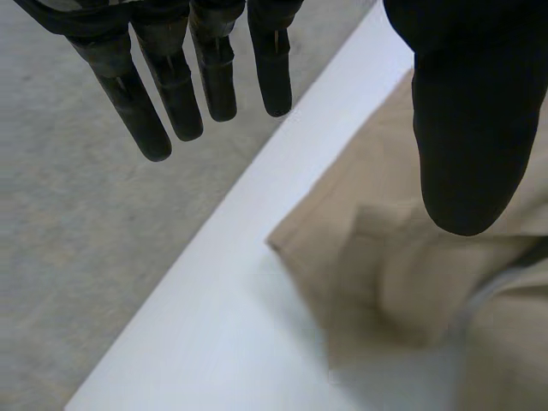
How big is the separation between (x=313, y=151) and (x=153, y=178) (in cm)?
25.5

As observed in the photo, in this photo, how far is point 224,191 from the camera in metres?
0.591

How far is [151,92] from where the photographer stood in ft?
1.679

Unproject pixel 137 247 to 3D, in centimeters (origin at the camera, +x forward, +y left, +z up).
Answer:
(53.5, 21.9, -6.3)

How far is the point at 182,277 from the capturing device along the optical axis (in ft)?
1.708

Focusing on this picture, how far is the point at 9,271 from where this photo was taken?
18.09 inches

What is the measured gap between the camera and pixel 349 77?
0.571 m

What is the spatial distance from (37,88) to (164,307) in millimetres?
350

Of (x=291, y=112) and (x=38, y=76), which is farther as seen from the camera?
(x=291, y=112)

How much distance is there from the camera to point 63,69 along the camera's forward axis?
456mm

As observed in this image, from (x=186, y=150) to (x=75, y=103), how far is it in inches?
6.54

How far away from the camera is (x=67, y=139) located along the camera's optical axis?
18.48 inches

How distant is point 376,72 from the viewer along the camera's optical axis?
0.537 meters

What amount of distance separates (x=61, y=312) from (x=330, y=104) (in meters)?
0.528

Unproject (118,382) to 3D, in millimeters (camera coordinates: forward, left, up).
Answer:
(462, 217, -242)

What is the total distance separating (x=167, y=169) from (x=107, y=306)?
0.234m

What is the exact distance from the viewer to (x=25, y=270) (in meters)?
0.468

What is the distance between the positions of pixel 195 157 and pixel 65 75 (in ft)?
0.689

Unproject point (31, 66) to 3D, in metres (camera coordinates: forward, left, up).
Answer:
(0.439, 0.321, 0.187)

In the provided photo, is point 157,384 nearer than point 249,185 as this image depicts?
Yes
